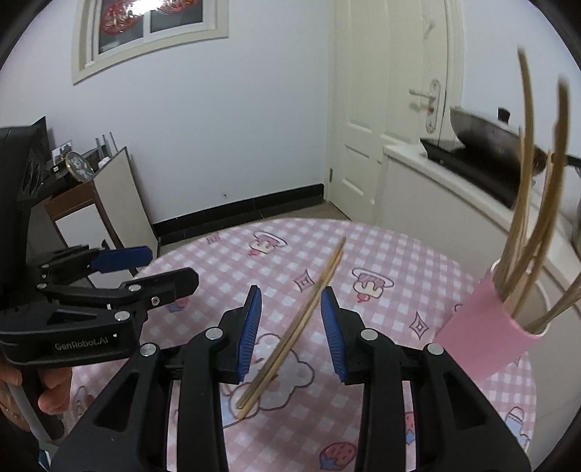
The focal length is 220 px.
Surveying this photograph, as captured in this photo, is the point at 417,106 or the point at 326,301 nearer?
the point at 326,301

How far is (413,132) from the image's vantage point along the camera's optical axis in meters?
0.848

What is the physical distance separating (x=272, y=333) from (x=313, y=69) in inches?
61.38

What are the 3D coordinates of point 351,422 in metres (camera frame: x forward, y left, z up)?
(0.131, -0.050, -0.150)

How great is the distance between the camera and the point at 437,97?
0.639 m

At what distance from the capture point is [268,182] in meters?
1.594

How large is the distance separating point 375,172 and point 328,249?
42.28 inches

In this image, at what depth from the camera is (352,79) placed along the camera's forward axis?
3.486 ft

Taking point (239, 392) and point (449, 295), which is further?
point (449, 295)

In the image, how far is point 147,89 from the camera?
2.971 feet

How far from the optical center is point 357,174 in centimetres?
135.6

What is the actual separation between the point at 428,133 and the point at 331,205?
40.31 inches

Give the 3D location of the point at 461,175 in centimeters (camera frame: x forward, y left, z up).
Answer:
(36.5, -37.0, 13.1)

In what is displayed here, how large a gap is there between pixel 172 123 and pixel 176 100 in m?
0.153

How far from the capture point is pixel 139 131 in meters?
1.030

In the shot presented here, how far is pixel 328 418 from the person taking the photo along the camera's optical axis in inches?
5.34

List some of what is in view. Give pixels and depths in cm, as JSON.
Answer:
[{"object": "pink checked tablecloth", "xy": [399, 254], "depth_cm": 28.6}]

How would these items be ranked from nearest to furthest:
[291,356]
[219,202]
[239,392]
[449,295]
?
[239,392]
[291,356]
[449,295]
[219,202]
